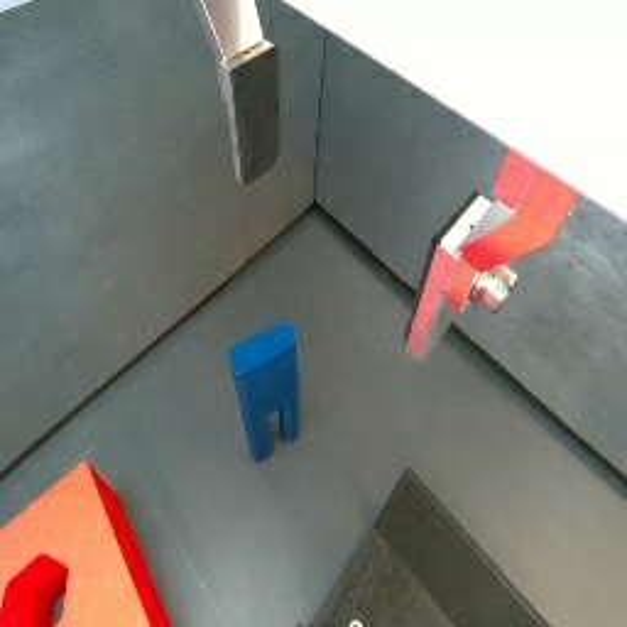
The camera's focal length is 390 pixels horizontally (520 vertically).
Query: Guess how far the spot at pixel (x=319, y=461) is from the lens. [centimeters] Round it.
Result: It's roughly 29 centimeters from the lens.
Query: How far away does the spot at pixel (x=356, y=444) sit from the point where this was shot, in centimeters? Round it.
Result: 30 centimeters from the camera.
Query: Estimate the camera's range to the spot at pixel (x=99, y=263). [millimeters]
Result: Roughly 306 millimeters.
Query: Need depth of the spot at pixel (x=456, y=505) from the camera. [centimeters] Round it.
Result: I'd estimate 28 centimeters.
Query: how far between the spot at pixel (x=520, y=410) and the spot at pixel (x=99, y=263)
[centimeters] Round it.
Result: approx 35 centimeters
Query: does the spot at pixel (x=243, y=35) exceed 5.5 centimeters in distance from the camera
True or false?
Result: true
